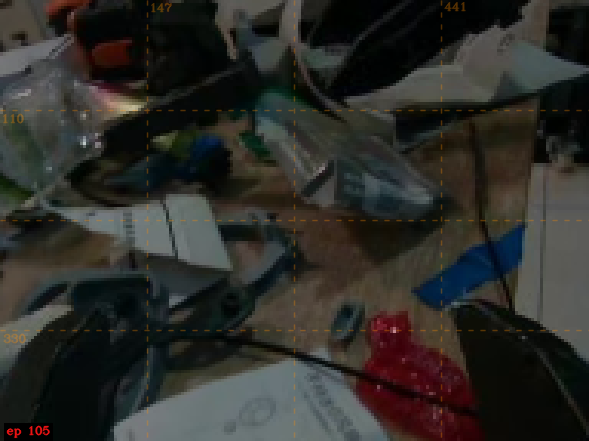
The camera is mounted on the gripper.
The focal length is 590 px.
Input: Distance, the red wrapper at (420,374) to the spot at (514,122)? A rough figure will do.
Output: 202mm
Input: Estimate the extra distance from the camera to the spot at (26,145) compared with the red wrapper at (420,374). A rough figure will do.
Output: 146mm
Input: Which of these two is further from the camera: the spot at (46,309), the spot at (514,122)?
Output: The spot at (514,122)
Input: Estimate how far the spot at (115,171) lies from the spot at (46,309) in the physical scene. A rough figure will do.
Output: 153mm
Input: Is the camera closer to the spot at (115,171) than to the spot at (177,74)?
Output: Yes
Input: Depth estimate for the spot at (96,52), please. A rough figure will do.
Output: 553mm
